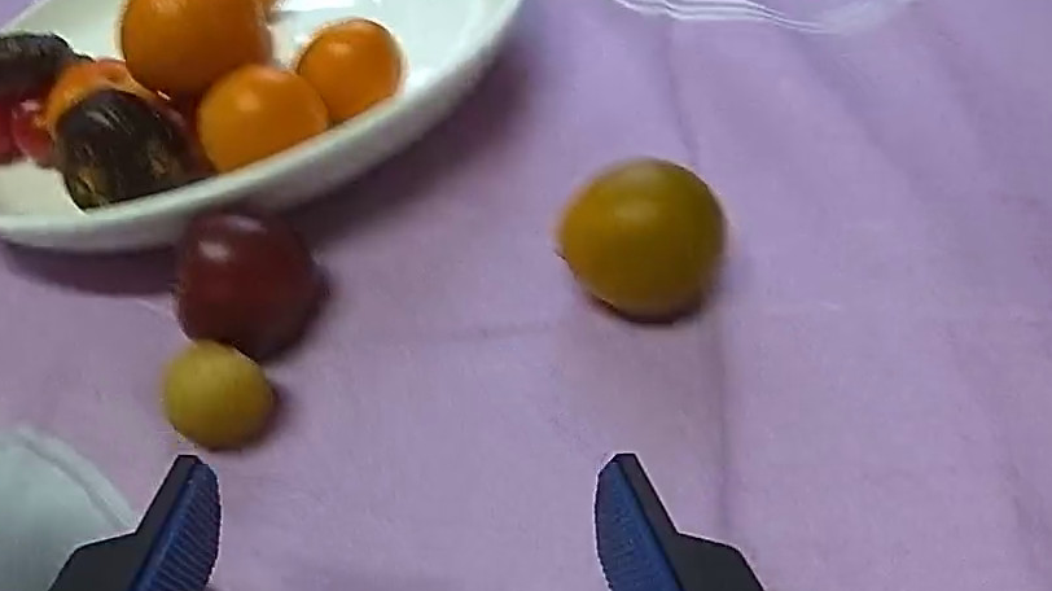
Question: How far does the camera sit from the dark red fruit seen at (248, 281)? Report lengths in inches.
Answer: 7.8in

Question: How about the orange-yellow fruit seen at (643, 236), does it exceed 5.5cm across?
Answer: No

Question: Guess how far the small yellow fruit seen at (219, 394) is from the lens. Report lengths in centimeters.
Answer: 18.6cm

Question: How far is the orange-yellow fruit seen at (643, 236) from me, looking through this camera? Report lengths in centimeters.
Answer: 18.0cm

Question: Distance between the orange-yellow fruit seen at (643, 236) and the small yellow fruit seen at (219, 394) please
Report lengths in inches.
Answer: 4.2in

